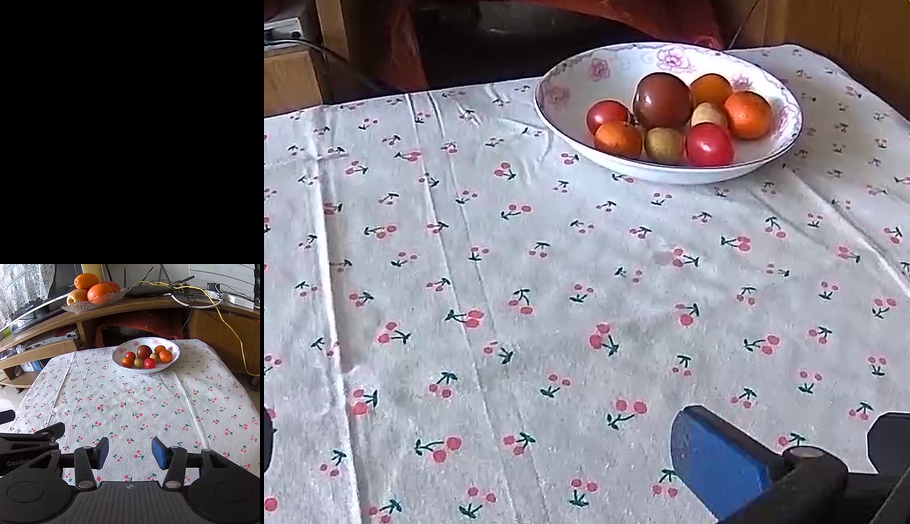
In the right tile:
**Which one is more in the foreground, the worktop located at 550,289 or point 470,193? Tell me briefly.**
Looks like the worktop located at 550,289.

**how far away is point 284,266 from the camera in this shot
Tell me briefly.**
314 mm or so.

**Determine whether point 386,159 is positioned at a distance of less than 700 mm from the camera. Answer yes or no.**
yes

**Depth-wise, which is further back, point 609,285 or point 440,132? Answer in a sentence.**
Point 440,132, it's more distant.

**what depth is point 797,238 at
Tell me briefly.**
About 349 mm.

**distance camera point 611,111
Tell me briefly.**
About 396 mm.

